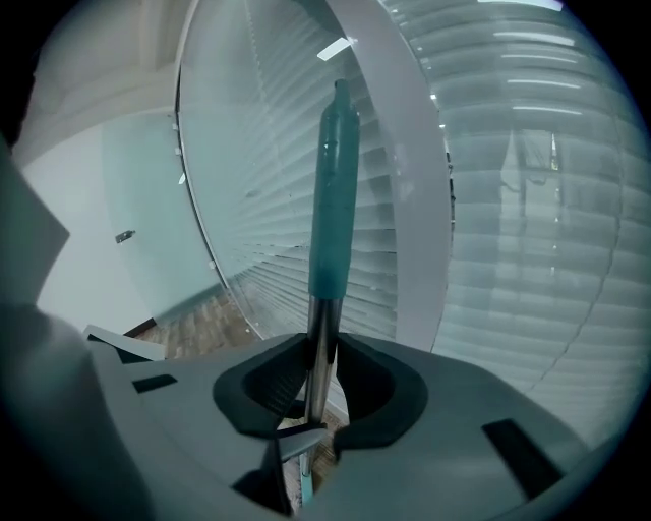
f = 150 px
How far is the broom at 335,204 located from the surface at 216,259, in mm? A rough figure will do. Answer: About 1109mm.
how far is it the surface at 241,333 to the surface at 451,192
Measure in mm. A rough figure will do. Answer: About 1413mm.
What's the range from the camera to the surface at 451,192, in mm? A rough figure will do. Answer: About 78mm.
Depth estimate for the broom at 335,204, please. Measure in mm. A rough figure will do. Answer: About 80mm.
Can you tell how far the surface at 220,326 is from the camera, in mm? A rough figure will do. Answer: About 1163mm.
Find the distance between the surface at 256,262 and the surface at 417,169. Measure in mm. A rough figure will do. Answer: About 392mm.
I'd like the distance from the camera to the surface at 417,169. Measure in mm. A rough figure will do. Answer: About 79mm.
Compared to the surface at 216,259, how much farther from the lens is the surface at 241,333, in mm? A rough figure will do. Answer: About 171mm.
